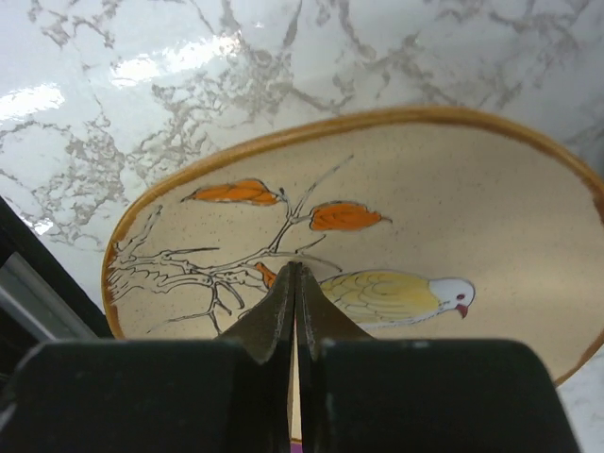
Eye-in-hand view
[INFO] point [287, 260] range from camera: 147mm
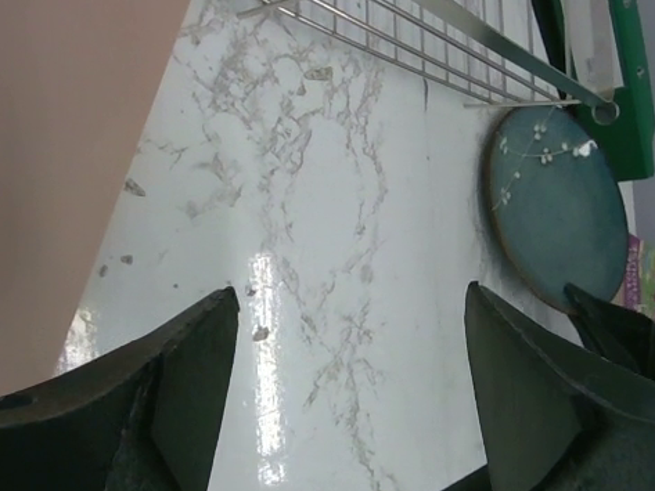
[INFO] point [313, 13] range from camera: 347mm
